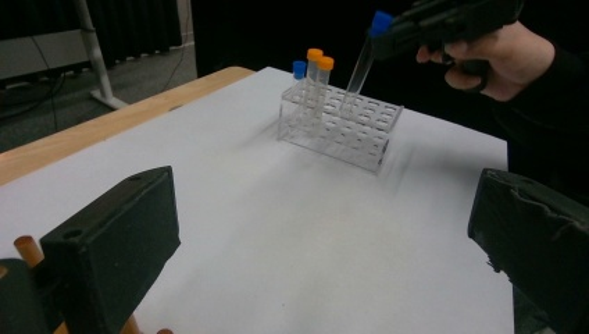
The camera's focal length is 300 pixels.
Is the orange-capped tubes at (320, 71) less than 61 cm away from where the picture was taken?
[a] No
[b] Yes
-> [b] Yes
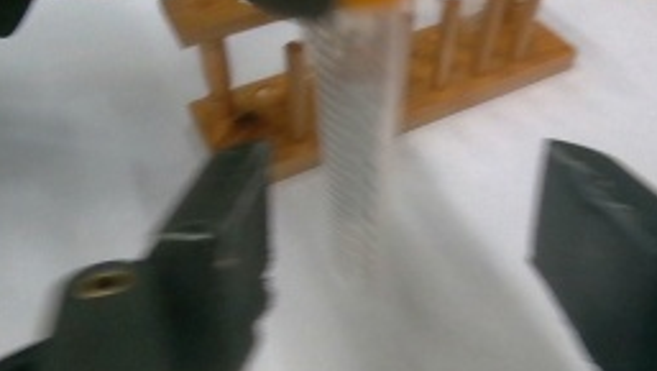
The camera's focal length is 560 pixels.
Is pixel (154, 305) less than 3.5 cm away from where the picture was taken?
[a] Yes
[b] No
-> [b] No
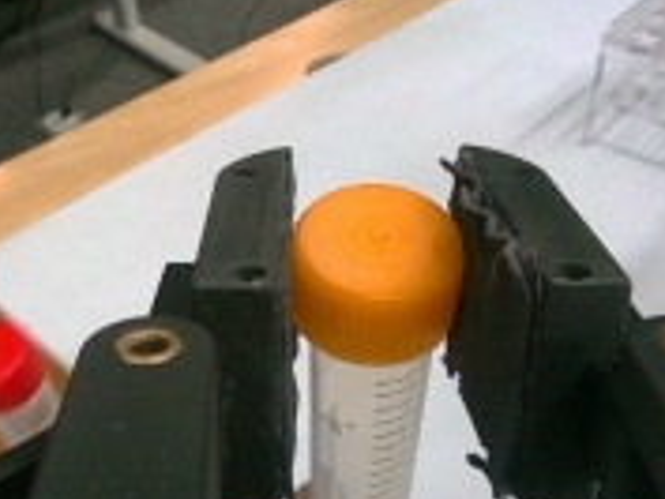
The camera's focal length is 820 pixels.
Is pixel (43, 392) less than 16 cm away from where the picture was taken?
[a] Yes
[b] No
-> [b] No
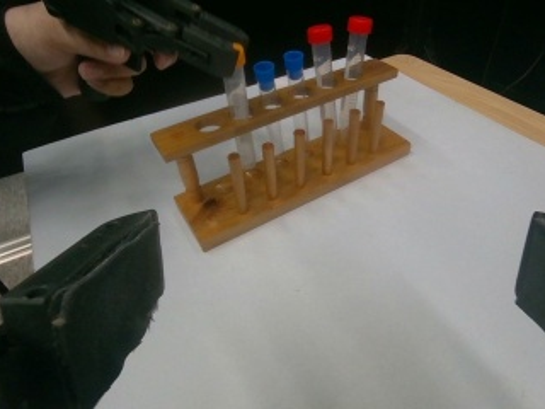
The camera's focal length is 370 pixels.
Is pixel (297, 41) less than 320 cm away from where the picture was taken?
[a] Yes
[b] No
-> [a] Yes
